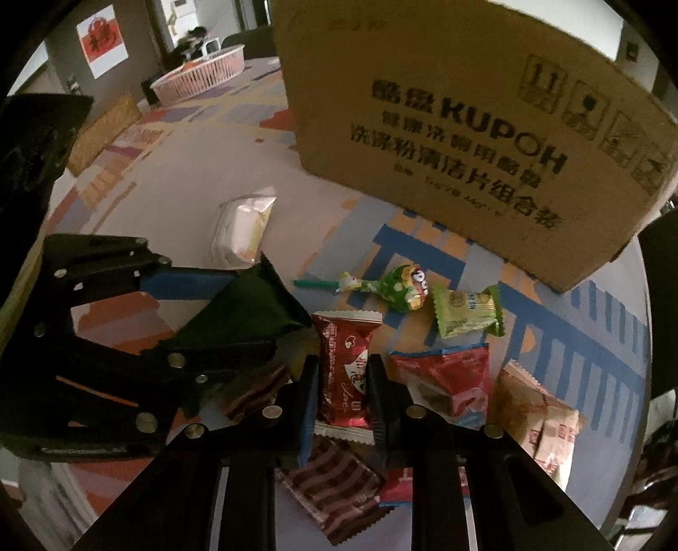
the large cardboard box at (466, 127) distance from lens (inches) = 4
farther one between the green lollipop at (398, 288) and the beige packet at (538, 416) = green lollipop
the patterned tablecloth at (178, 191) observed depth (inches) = 8
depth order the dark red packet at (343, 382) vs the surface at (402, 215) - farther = surface at (402, 215)
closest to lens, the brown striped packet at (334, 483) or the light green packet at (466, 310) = brown striped packet
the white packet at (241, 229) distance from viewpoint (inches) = 6
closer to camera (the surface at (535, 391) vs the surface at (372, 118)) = surface at (535, 391)
